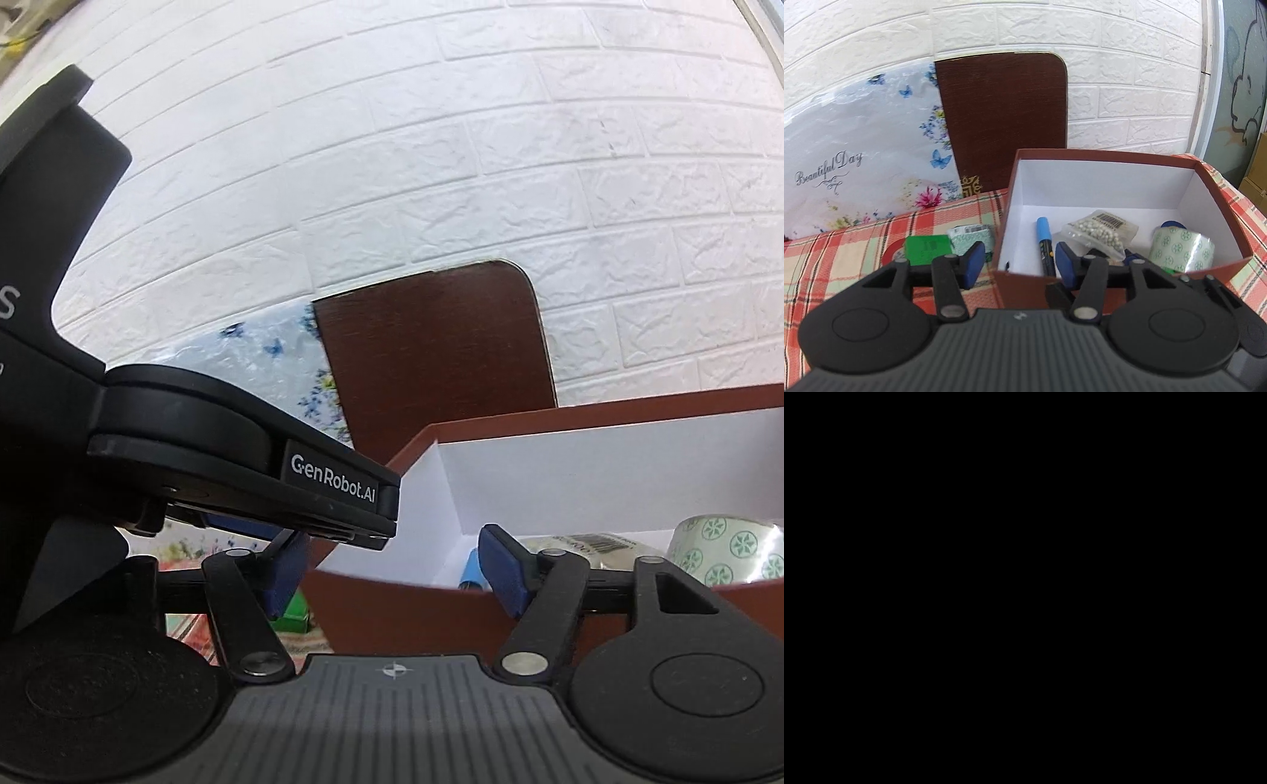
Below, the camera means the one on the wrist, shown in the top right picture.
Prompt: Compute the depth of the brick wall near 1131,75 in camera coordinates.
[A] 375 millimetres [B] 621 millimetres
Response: A

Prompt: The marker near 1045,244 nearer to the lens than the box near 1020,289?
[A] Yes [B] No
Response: B

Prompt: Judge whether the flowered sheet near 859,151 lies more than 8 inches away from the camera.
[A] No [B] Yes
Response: B

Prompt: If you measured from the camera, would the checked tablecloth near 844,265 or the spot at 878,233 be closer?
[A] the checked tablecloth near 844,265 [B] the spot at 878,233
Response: A

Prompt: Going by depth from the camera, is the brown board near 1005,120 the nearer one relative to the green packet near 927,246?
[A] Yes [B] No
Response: B

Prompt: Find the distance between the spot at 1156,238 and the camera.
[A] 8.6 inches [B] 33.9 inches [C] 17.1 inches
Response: A

